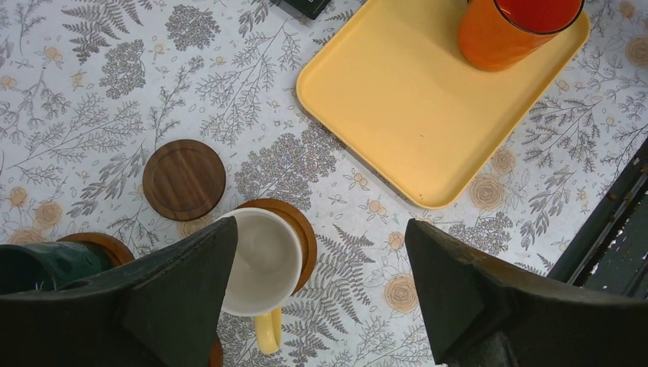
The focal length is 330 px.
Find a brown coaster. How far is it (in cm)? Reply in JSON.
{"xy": [183, 183], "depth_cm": 35.7}
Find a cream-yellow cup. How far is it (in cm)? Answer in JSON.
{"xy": [266, 267], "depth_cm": 33.5}
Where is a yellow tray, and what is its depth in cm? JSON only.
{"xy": [424, 112], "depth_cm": 37.5}
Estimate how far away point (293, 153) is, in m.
0.369
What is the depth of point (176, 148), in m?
0.361
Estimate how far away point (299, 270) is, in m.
0.247
